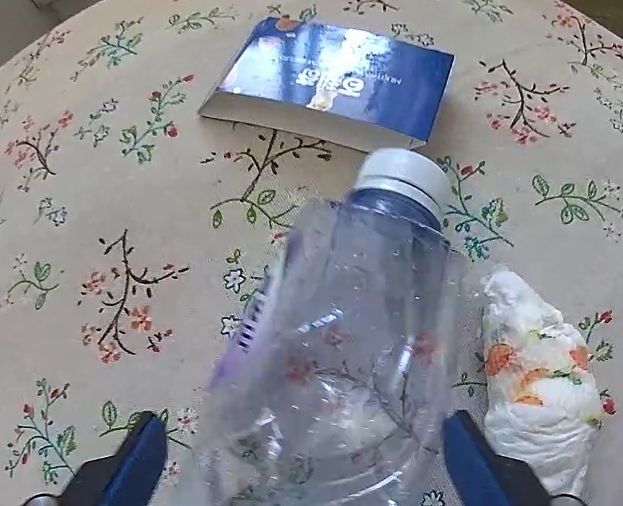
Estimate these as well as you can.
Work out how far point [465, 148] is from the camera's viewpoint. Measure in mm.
around 182 millimeters

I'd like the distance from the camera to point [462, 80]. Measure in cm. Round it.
around 20 centimeters

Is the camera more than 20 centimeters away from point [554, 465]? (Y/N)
N

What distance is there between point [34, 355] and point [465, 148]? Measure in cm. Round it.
around 22 centimeters

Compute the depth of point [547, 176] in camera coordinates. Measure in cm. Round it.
around 17 centimeters

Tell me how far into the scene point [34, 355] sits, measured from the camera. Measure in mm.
around 176 millimeters

